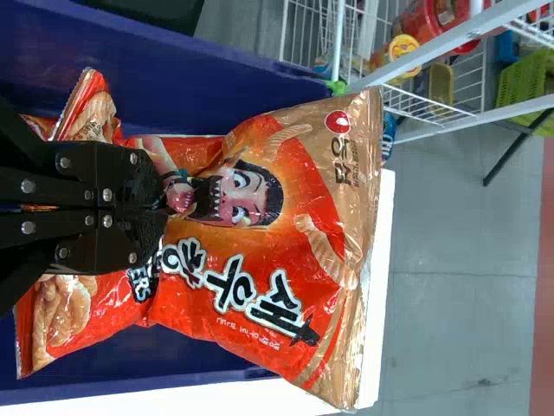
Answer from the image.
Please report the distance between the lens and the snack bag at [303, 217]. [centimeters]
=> 15.9 cm
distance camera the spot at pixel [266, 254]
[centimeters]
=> 16.7 cm
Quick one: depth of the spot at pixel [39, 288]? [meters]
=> 0.159 m
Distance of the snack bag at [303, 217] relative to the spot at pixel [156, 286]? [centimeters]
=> 9.6 cm
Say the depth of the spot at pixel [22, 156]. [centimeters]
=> 10.6 cm
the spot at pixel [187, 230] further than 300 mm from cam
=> no
